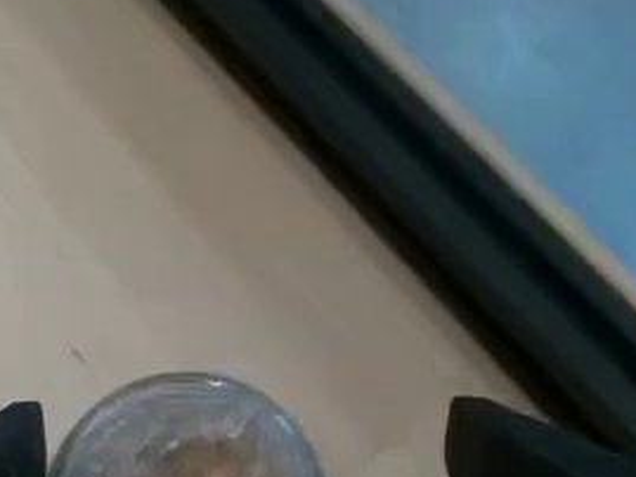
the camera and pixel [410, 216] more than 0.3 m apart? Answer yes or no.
No.
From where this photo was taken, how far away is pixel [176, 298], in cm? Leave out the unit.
16.2
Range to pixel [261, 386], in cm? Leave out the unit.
15.7
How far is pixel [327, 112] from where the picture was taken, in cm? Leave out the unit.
16.7
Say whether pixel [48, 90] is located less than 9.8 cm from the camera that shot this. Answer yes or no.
No.
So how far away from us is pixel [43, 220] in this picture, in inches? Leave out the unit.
6.5
